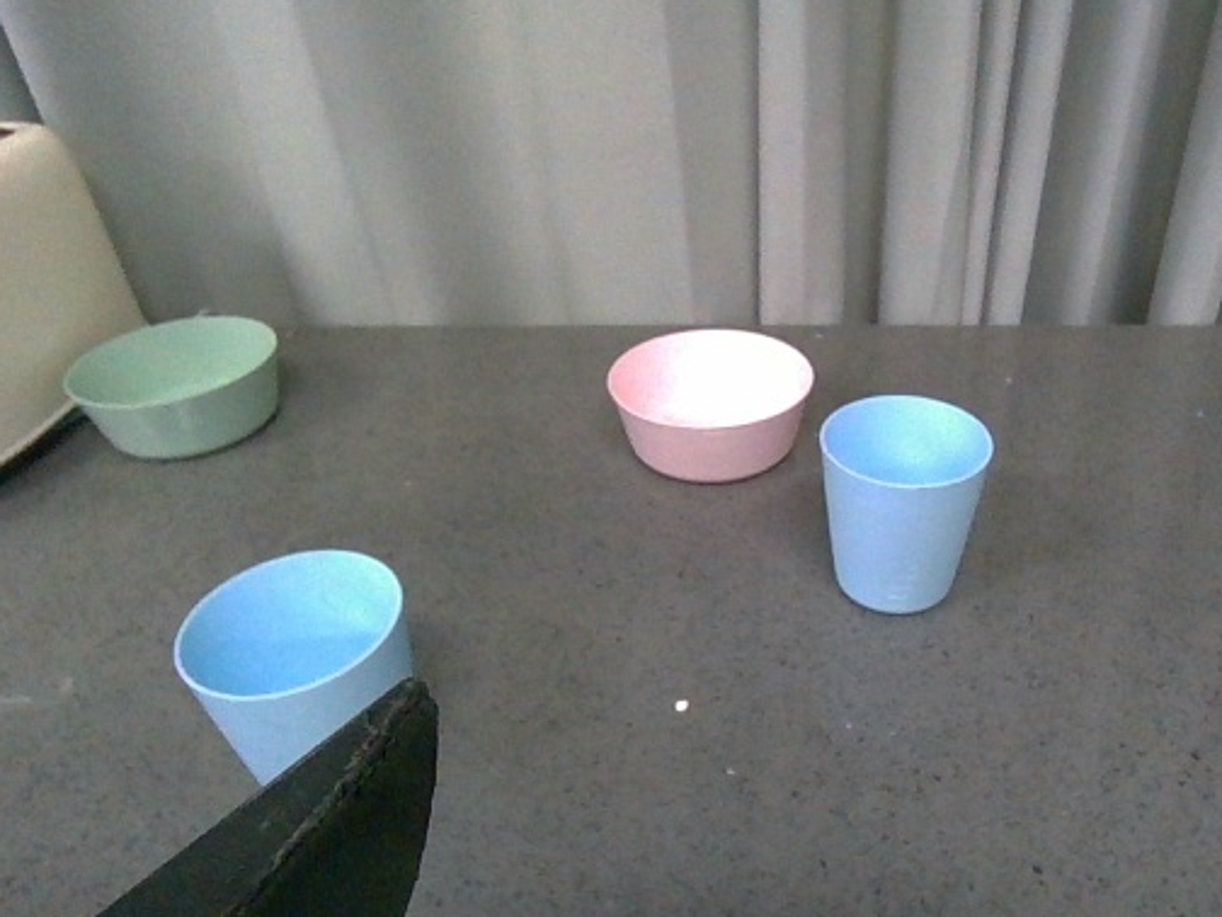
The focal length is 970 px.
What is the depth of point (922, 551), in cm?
43.3
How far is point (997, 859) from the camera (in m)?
0.350
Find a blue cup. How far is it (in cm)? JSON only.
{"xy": [905, 459], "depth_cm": 47.8}
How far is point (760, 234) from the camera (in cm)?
70.9
